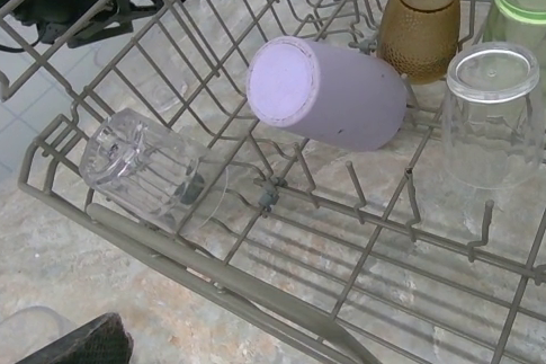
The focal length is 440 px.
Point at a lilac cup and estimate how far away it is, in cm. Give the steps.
Pixel: (328, 94)
Endpoints: (314, 139), (338, 46)
Apparent size = sqrt((338 - 314)**2 + (139 - 46)**2) = 96 px
Actual size ~ 6.9 cm
Depth = focal length * actual size / apparent size = 440 * 6.9 / 96 = 31.6 cm
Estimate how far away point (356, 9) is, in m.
0.456
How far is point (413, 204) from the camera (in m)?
0.376
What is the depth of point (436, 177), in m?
0.392
